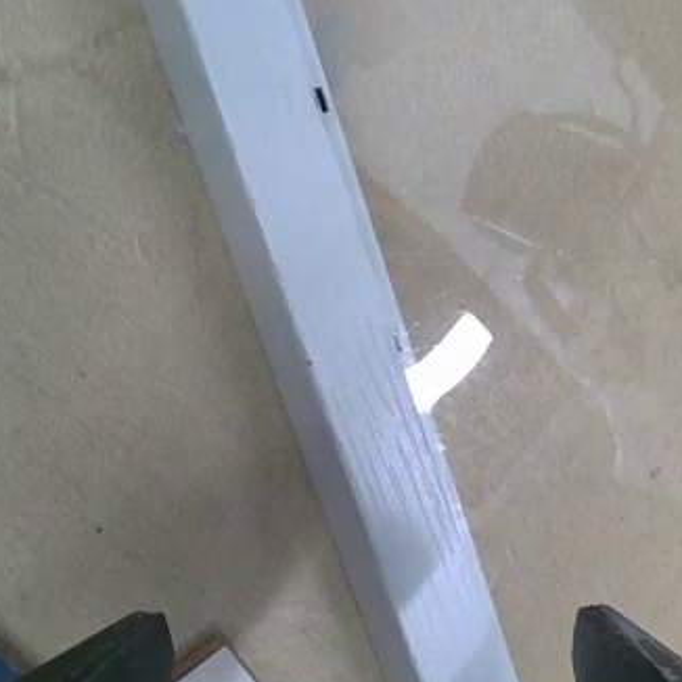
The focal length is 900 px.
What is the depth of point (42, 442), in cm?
16.7
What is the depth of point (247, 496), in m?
0.185
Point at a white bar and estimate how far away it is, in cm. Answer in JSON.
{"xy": [224, 11], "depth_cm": 14.6}
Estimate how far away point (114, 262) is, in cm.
16.8
